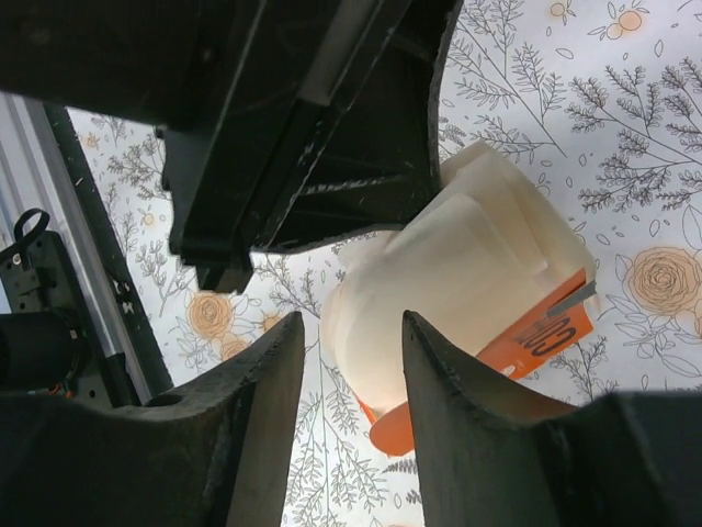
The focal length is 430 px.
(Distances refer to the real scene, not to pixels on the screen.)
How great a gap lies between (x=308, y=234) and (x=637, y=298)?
0.716 feet

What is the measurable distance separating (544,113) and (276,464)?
259 millimetres

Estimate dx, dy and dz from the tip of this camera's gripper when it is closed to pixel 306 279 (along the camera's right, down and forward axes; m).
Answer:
(-0.033, -0.011, 0.159)

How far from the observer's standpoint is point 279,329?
0.125 meters

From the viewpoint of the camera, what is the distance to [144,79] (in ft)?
0.226

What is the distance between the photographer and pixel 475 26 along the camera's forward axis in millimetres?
283

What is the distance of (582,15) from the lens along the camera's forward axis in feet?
0.869

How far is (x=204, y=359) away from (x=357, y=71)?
0.300m

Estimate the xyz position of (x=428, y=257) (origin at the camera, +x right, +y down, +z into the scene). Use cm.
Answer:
(2.5, -0.4, 14.9)

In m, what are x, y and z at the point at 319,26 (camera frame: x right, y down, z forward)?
(-0.005, -0.035, 0.063)

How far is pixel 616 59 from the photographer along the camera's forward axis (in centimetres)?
25.8

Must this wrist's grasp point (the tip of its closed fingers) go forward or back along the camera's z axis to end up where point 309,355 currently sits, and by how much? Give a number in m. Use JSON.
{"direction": "forward", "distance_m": 0.156}

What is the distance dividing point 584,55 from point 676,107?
0.061 meters

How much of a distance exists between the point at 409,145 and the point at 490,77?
192 millimetres

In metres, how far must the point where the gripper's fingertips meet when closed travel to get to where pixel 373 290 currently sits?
0.020

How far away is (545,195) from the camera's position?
266 millimetres

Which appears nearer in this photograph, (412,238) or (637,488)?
(637,488)

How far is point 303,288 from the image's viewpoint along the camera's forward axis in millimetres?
309

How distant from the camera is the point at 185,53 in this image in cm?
6.8

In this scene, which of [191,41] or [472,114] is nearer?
[191,41]

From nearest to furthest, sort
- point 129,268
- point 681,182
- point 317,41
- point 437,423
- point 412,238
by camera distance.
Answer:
1. point 317,41
2. point 437,423
3. point 412,238
4. point 681,182
5. point 129,268

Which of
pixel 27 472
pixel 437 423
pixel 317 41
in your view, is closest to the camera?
pixel 27 472

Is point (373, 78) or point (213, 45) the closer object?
point (213, 45)

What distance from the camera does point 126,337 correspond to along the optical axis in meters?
0.361

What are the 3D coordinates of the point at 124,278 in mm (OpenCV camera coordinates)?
(-196, 9, 363)

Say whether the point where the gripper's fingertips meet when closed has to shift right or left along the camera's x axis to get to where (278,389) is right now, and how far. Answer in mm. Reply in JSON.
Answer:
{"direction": "left", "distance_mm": 17}

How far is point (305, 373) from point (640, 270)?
0.222 m
